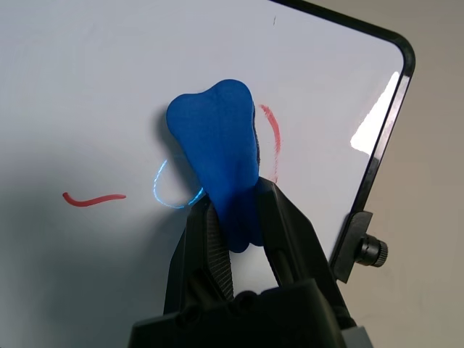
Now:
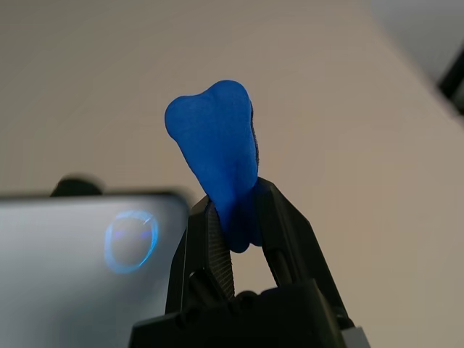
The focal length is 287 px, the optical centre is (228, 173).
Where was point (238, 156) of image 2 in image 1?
moved
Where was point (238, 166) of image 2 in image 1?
moved
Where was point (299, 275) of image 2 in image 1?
on the gripper
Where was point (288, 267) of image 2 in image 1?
on the gripper
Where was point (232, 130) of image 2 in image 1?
moved
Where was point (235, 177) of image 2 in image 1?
moved
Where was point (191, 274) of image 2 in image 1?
on the gripper
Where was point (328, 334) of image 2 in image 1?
on the gripper
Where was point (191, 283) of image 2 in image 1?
on the gripper
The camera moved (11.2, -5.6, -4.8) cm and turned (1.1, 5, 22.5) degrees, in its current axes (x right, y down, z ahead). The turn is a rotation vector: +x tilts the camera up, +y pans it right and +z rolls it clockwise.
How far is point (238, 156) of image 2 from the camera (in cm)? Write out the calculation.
Same point in image 1: it moved, so can't triangulate
Depth by eye ≈ 11.0 cm
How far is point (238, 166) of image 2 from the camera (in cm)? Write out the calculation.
Same point in image 1: it moved, so can't triangulate
Depth by eye ≈ 11.1 cm
